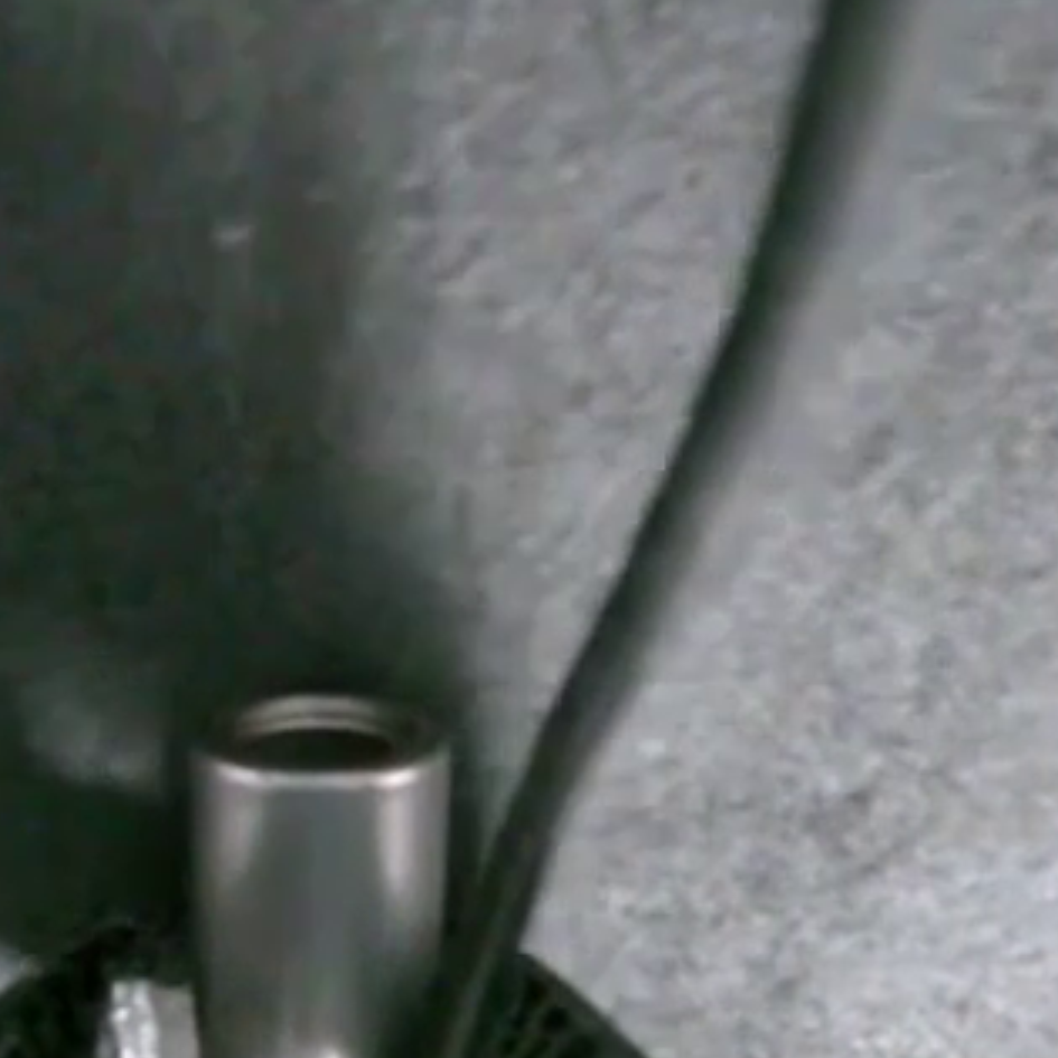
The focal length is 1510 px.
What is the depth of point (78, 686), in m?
0.11
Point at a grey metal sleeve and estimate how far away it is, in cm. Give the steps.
Location: (317, 844)
Endpoints: (199, 955), (438, 955)
Span in pixels = 438 − 199 = 239 px
True span ≈ 1.8 cm
Distance from the camera = focal length × true span / span in pixels = 1510 × 1.8 / 239 = 11.4 cm
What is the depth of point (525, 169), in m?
0.10
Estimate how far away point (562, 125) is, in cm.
9.6
